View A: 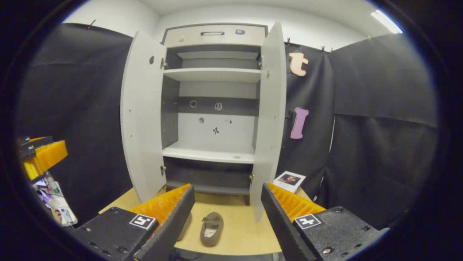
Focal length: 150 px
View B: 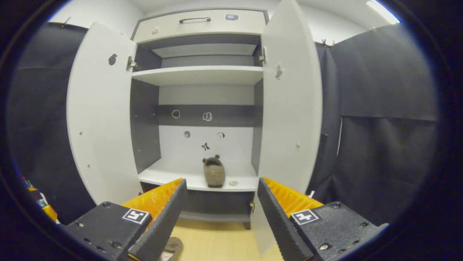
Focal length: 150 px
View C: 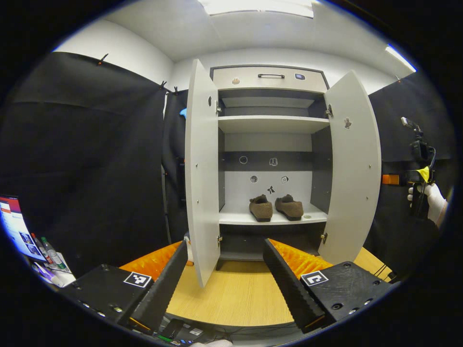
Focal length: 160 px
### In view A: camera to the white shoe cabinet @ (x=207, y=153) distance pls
69.6 cm

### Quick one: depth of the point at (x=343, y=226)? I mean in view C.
37.0 cm

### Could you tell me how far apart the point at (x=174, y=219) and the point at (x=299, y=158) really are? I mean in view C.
101.7 cm

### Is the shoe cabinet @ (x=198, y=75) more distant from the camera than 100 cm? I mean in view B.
no

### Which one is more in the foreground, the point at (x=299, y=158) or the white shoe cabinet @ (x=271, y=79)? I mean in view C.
the white shoe cabinet @ (x=271, y=79)

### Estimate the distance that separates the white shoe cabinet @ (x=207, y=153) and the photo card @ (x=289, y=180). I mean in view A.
57.4 cm

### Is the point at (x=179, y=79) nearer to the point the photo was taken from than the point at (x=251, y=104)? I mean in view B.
yes

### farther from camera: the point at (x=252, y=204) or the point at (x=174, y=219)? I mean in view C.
the point at (x=174, y=219)

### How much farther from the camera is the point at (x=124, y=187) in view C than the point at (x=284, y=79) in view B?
48.2 cm

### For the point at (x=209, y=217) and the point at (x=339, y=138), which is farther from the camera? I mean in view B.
the point at (x=339, y=138)

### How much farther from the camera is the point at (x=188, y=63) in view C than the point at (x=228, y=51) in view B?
86.1 cm

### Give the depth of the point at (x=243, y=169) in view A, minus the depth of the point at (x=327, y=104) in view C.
43.6 cm

